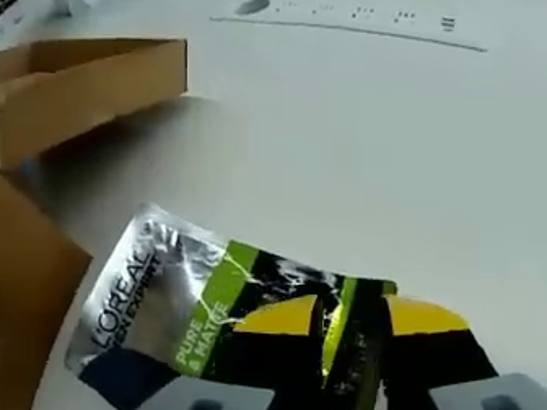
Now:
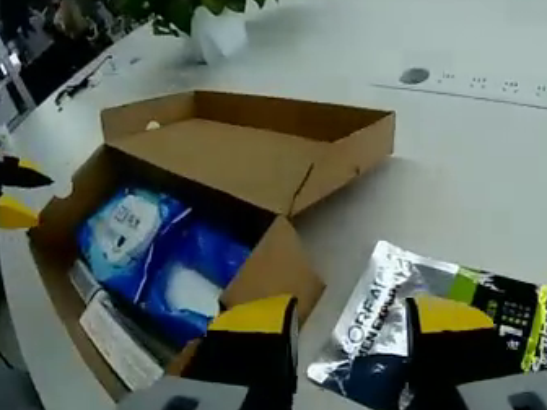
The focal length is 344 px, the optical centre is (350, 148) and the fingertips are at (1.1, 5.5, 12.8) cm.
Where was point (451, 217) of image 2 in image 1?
[236, 167]
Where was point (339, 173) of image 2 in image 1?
[74, 115]
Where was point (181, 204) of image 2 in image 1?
out of view
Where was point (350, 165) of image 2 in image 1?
[99, 105]
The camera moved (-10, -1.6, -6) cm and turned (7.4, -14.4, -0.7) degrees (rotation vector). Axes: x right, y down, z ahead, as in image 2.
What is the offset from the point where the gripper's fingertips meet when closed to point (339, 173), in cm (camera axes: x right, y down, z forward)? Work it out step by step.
In image 1: (74, 115)
Lens distortion: too large to triangulate
Estimated depth ≈ 23.1 cm
Right of the camera = (x - centre x) * depth / focal length = (339 - 350) * 23.1 / 344 = -0.7 cm
Down from the camera = (y - centre y) * depth / focal length = (173 - 148) * 23.1 / 344 = 1.7 cm
Offset = (right, down, depth) - fingertips = (-0.7, 1.7, 23.1) - (1.1, 5.5, 12.8) = (-1.8, -3.8, 10.3) cm
Between the fingers? no
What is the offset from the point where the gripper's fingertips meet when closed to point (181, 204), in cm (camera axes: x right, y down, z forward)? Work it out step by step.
In image 1: out of view, so can't triangulate
Estimated depth ≈ 26.4 cm
Right of the camera ≈ -14.4 cm
Down from the camera ≈ 4.7 cm
Offset = (right, down, depth) - fingertips = (-14.4, 4.7, 26.4) - (1.1, 5.5, 12.8) = (-15.5, -0.8, 13.6) cm
Between the fingers? no
